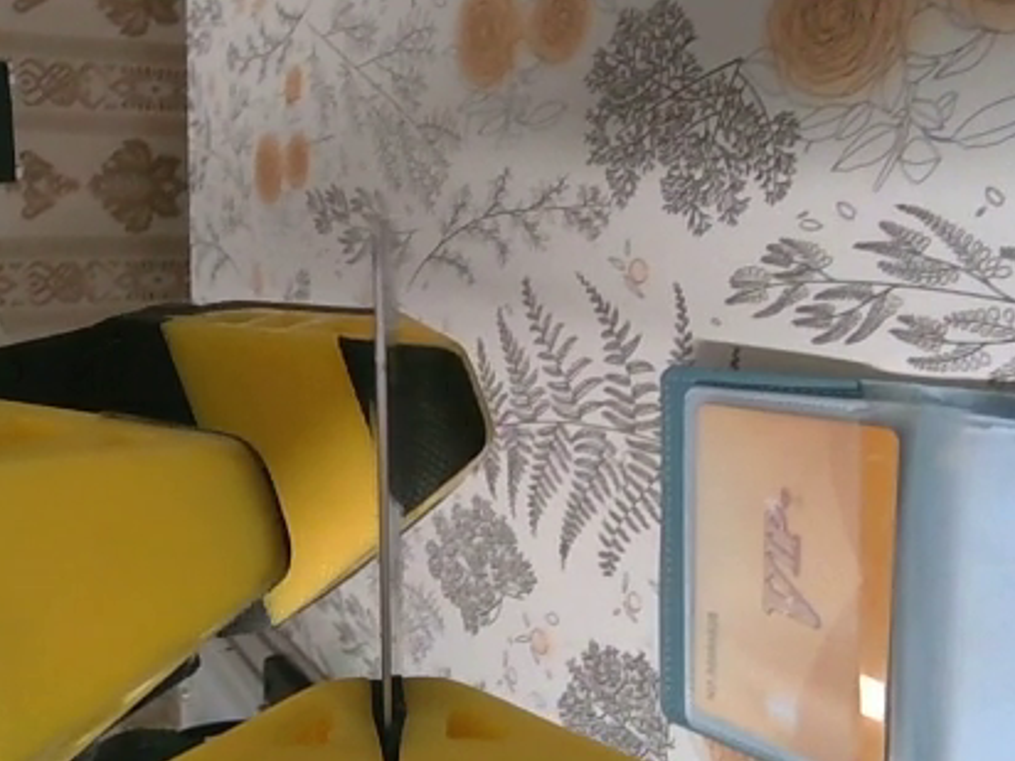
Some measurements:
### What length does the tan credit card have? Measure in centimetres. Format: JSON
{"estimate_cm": 8.5}

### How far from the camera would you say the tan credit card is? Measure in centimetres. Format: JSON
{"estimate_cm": 23.4}

